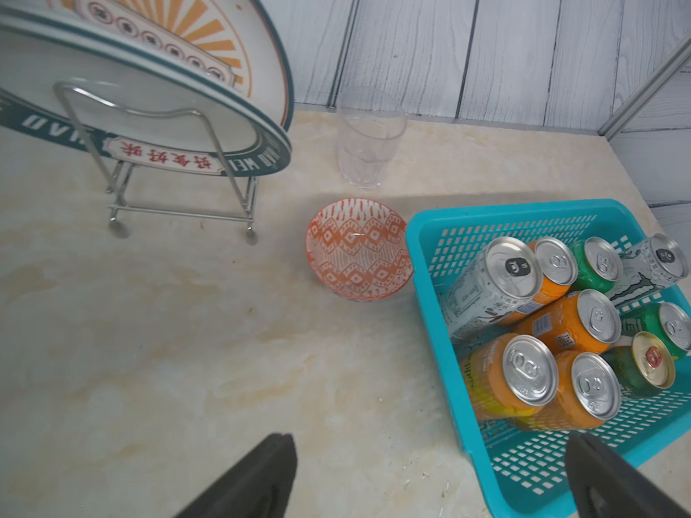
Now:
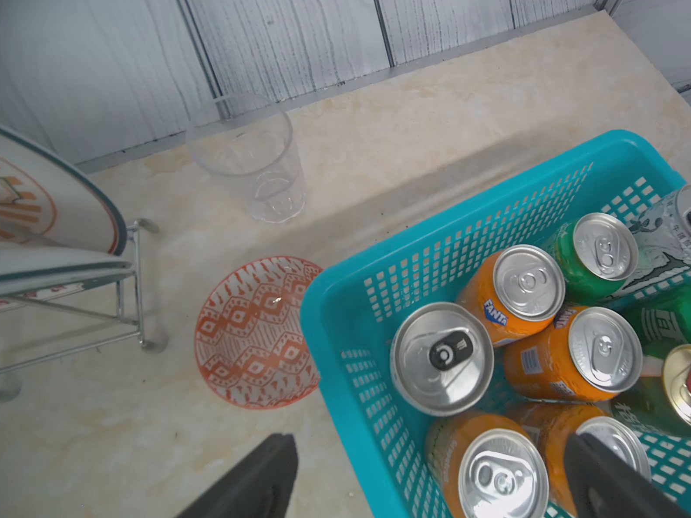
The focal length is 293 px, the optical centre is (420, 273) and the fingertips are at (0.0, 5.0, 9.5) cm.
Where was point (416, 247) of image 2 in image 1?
[484, 220]
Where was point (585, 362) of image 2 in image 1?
[586, 320]
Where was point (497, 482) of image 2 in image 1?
[526, 367]
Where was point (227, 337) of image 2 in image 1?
[319, 245]
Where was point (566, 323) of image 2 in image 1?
[575, 295]
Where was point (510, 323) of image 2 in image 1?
[542, 282]
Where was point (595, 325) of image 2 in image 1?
[593, 301]
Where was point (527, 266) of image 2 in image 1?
[555, 252]
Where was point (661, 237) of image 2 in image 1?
[638, 262]
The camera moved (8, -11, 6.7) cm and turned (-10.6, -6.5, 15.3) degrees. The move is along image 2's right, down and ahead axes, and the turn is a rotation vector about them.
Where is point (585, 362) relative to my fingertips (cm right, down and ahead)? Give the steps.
Match in image 1: (586, 320)
Lens distortion: small
Corrected for the turn = (586, 320) rotated by (10.6, 6.5, -15.3) degrees = (633, 214)
Parallax in y = 214 - 362 = -148 px
Pixels from centre = 214 - 273 = -59 px
Depth = (focal length * move down - pixels from centre * move ahead) / parallax = (293 * (-11) - (-59) * 6.7) / (-148) = (-3223 - (-395.3)) / (-148) = -2827.7 / (-148) = 19.1 cm
Right of the camera: about 10.7 cm
Down from the camera: about 5.4 cm
Offset = (right, down, depth) - fingertips = (10.7, 5.4, 19.1) - (0.0, 5.0, 9.5) = (10.7, 0.4, 9.6) cm
Between the fingers? no
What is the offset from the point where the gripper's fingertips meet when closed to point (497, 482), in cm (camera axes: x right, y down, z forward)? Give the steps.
Match in image 1: (526, 367)
Lens distortion: small
Corrected for the turn = (526, 367) rotated by (10.6, 6.5, -15.3) degrees = (576, 278)
Parallax in y = 278 - 482 = -204 px
Pixels from centre = 278 - 273 = 5 px
Depth = (focal length * move down - pixels from centre * move ahead) / parallax = (293 * (-11) - 5 * 6.7) / (-204) = (-3223 - 33.5) / (-204) = -3256.5 / (-204) = 16.0 cm
Right of the camera: about 4.1 cm
Down from the camera: about 10.7 cm
Offset = (right, down, depth) - fingertips = (4.1, 10.7, 16.0) - (0.0, 5.0, 9.5) = (4.1, 5.7, 6.5) cm
Between the fingers? no
